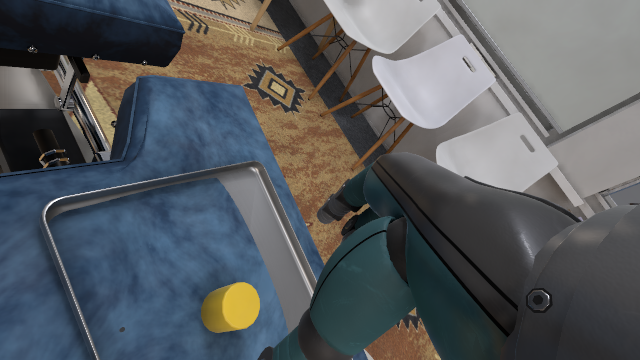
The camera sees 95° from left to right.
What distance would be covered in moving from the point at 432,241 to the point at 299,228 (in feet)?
1.19

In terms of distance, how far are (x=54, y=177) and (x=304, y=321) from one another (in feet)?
0.85

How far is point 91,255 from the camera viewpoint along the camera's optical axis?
9.09 inches

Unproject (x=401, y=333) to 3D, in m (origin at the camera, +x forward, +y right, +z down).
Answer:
(1.256, 0.350, 0.659)

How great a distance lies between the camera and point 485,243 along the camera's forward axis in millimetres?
61

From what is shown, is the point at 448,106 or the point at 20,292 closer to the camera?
the point at 20,292

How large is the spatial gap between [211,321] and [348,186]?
0.19 m

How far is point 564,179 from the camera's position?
5.113 feet

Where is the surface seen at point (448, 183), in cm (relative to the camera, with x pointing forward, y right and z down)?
(8.7, 3.8, 0.1)

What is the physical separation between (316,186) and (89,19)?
1070 mm

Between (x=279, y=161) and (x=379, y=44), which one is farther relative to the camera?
(x=379, y=44)

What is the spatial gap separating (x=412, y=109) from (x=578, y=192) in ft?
3.25

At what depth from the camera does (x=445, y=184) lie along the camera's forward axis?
8.7 cm

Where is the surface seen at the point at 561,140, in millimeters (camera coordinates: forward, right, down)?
(1572, 1296, -212)

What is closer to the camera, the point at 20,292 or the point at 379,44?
the point at 20,292

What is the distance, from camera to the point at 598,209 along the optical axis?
1.60 m

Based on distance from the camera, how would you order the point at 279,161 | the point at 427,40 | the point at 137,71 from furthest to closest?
the point at 427,40, the point at 279,161, the point at 137,71

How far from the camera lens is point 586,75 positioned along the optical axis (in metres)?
1.48

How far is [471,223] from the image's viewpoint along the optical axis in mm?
66

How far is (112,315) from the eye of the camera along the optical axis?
0.739ft

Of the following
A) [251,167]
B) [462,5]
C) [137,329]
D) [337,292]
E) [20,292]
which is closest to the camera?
[337,292]

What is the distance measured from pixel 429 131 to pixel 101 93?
1805mm

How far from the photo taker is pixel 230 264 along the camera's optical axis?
0.31 metres
